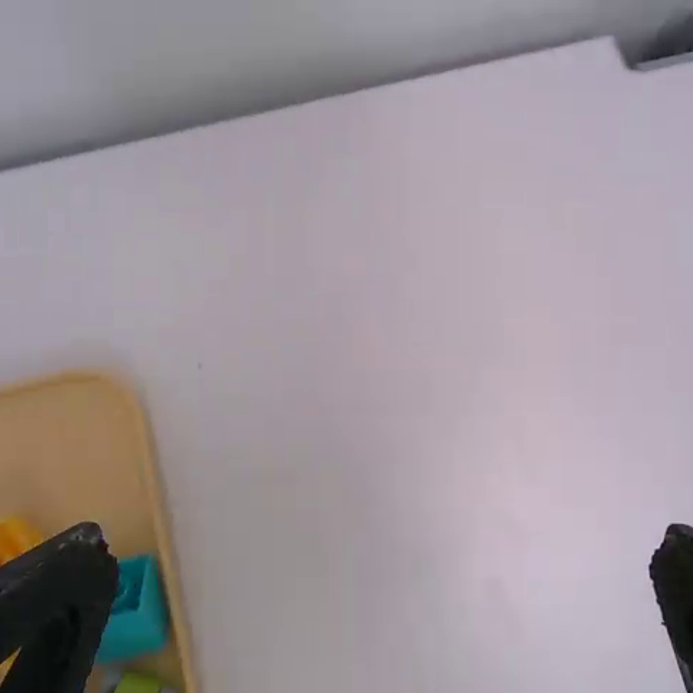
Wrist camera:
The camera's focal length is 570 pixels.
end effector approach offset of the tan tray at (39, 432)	6.7 in.
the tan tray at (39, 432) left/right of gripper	Left.
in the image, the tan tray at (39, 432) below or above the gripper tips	Above.
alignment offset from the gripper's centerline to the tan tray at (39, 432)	6.9 in left, 3.6 in down.
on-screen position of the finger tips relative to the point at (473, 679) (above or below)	Above.
